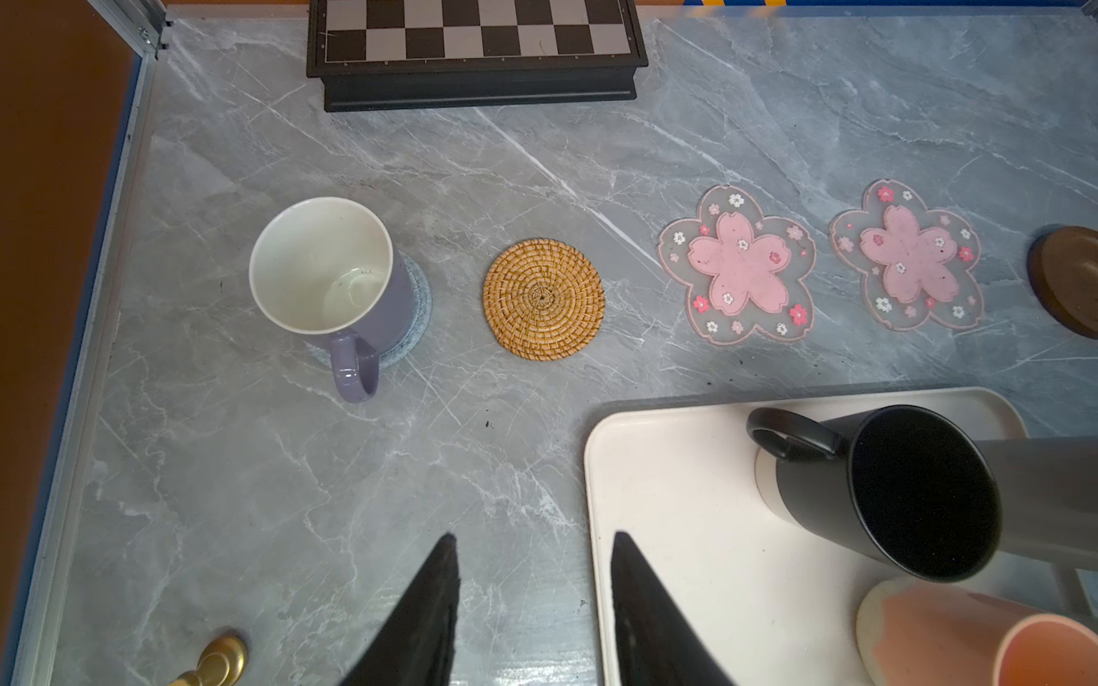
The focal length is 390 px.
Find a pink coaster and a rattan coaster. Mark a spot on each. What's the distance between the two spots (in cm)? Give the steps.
Pink coaster: at (741, 258), depth ≈ 36.5 cm
Rattan coaster: at (543, 287), depth ≈ 34.0 cm
Difference across the image ≈ 19.1 cm
Depth difference = 36.5 - 34.0 = 2.5 cm
Total distance = sqrt(difference across the image^2 + depth difference^2) = sqrt(19.1^2 + 2.5^2) = 19.3 cm
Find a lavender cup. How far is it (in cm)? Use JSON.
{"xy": [329, 282], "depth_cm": 31.2}
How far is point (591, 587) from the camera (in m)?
0.286
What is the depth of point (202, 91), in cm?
37.5
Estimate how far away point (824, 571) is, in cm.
29.7
